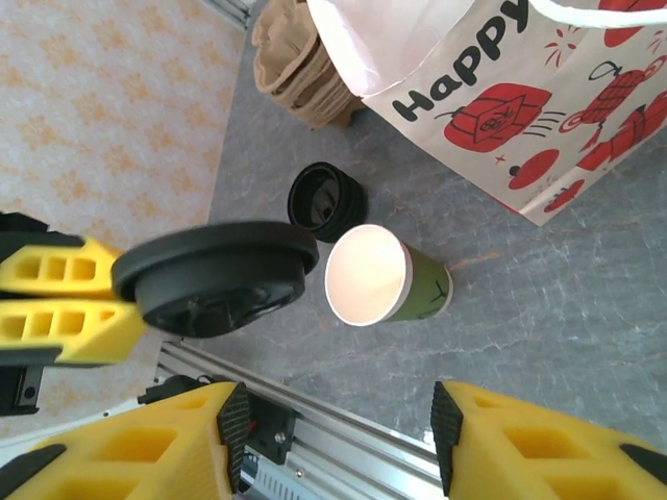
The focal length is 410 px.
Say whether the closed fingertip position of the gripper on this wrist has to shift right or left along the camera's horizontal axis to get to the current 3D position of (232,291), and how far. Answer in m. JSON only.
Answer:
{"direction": "left", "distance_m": 0.040}

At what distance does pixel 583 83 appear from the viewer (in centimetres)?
21.4

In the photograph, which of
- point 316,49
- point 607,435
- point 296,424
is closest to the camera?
point 607,435

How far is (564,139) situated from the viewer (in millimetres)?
254

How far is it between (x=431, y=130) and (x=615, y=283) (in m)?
0.225

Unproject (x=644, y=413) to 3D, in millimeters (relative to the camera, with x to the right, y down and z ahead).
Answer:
(220, 119, 289)

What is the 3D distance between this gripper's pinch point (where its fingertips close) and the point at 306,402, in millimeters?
455

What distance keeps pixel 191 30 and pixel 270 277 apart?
0.867m

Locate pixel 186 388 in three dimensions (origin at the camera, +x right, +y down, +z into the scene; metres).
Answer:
(-0.186, 0.173, 0.496)

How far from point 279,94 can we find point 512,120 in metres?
0.332

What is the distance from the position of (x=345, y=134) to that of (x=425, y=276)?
284 mm

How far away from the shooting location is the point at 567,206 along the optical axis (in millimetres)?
351

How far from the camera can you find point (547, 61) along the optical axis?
188 millimetres

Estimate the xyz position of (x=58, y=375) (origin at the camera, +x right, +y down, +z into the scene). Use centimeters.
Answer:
(-47.5, 22.0, 68.7)

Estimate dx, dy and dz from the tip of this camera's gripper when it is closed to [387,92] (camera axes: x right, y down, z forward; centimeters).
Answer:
(2.0, -10.0, 7.6)

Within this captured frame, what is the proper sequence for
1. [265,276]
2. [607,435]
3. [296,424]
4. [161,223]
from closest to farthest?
1. [607,435]
2. [265,276]
3. [296,424]
4. [161,223]

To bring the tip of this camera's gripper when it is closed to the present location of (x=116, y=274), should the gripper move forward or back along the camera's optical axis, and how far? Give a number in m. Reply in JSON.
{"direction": "forward", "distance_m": 0.061}

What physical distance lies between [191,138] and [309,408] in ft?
1.996

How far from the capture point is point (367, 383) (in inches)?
18.04

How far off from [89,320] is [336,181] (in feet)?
1.108

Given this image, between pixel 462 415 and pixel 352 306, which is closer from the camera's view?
pixel 462 415

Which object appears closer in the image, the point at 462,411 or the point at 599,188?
the point at 462,411

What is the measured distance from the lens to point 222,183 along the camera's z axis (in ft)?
2.541

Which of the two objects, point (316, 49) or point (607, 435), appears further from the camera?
point (316, 49)

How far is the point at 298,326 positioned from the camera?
0.555m

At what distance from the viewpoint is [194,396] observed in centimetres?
8.2

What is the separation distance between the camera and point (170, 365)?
2.554 feet
